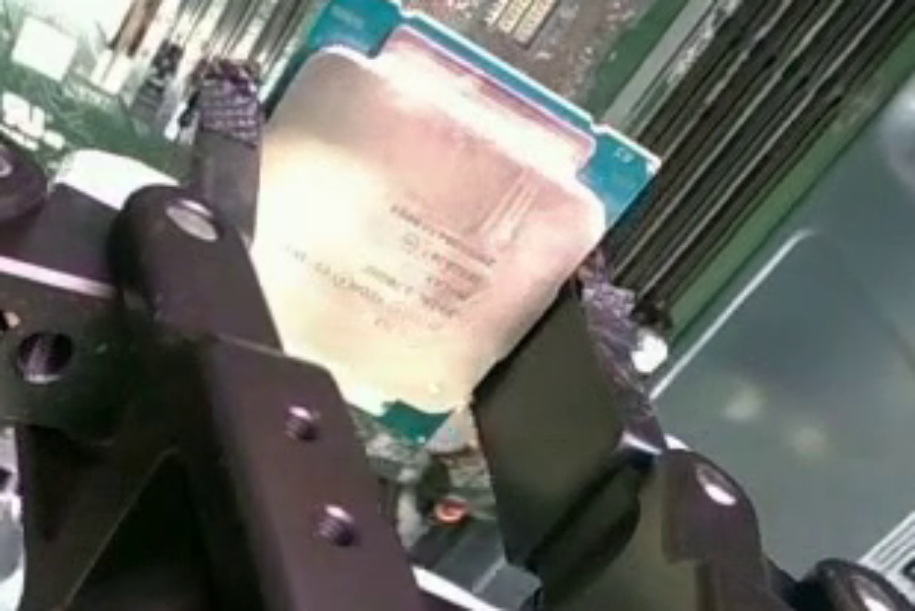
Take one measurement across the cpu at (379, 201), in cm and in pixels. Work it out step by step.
Physical size ~ 4.2 cm
Edge pixels: (263, 129), (544, 305)
Size in pixels = sqrt((544 - 263)**2 + (305 - 129)**2) = 332 px
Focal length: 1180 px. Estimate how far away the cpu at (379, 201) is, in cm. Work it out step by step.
Distance from the camera = focal length * physical size / size in pixels = 1180 * 4.2 / 332 = 14.9 cm
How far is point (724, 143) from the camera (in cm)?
29.1
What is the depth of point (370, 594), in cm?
7.4
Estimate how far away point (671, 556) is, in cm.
10.6
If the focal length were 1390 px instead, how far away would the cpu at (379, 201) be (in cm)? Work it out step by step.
Distance from the camera = focal length * physical size / size in pixels = 1390 * 4.2 / 332 = 17.6 cm
